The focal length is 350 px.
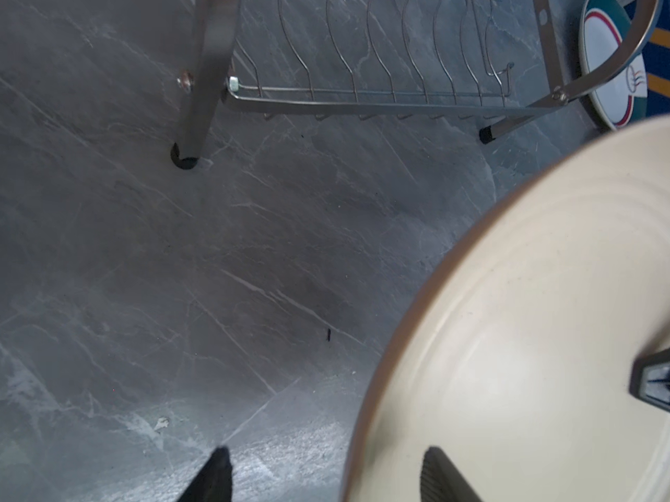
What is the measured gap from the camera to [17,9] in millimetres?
189

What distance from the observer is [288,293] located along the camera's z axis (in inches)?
9.83

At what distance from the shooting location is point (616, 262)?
4.86 inches

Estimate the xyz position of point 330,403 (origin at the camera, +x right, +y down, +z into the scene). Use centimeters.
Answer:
(-0.3, 10.7, 25.8)

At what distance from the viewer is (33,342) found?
0.574 ft

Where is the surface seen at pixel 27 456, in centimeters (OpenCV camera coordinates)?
(-15.4, 9.6, 16.8)

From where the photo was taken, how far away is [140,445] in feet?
0.633

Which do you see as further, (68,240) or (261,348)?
(261,348)

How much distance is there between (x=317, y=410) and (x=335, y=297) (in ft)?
0.258

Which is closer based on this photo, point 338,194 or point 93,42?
point 93,42

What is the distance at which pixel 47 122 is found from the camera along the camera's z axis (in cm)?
19.0

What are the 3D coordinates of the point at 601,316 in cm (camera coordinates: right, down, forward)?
(9.8, 2.3, 13.0)

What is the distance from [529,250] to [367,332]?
0.190 m

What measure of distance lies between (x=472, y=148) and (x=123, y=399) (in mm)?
366

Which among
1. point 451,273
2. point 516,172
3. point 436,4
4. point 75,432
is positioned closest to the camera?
point 451,273

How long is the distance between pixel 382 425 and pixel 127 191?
0.639 ft

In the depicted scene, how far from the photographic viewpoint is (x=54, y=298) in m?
0.182

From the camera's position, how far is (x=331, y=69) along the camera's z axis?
11.45 inches

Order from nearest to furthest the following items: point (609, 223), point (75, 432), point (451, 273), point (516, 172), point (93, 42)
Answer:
point (451, 273), point (609, 223), point (75, 432), point (93, 42), point (516, 172)

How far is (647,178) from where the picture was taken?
112 millimetres

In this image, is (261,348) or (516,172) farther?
(516,172)

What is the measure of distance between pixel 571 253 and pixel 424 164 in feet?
0.772

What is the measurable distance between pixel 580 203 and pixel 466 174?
274 mm
